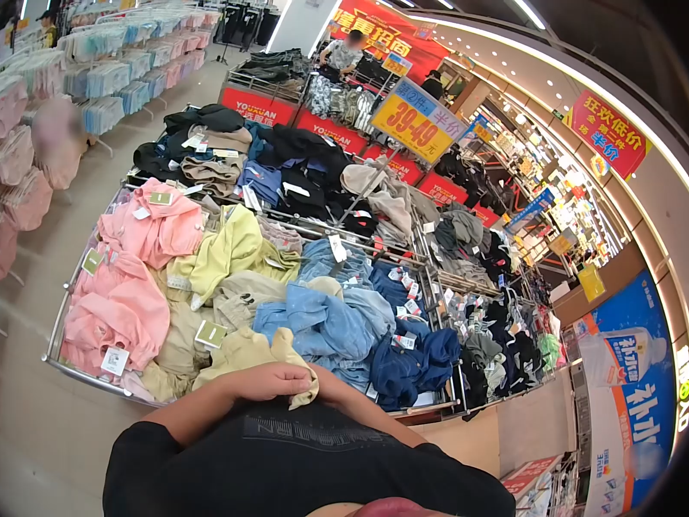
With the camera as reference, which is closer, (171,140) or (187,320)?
(187,320)

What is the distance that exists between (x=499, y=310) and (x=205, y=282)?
5.813ft

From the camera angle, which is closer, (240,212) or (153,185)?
(153,185)

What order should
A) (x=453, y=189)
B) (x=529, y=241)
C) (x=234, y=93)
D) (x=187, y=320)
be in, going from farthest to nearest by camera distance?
(x=529, y=241) > (x=453, y=189) > (x=234, y=93) > (x=187, y=320)

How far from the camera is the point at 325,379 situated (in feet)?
1.50

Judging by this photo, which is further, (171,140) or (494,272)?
(494,272)

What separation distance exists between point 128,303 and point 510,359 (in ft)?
5.96

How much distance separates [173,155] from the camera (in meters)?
0.92

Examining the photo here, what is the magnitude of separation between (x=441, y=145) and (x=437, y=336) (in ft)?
2.53

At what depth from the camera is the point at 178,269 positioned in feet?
2.22

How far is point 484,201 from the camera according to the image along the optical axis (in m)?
3.12

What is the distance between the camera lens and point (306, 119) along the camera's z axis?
224.7 cm

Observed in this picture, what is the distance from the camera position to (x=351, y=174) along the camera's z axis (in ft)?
4.54

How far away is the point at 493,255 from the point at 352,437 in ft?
6.90

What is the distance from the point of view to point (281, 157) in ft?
4.08

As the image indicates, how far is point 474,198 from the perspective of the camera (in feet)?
10.42

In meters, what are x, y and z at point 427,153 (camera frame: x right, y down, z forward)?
(0.315, -0.389, 0.905)

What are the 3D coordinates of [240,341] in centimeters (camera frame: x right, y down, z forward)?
(-24.1, 19.7, 56.9)

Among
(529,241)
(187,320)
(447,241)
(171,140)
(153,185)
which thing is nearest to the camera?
(187,320)

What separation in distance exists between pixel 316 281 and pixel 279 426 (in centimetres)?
58.4

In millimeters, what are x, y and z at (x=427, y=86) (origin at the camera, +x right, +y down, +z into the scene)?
(1488, -2896, 3653)

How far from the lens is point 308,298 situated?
0.69m

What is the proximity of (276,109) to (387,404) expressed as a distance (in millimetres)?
2396
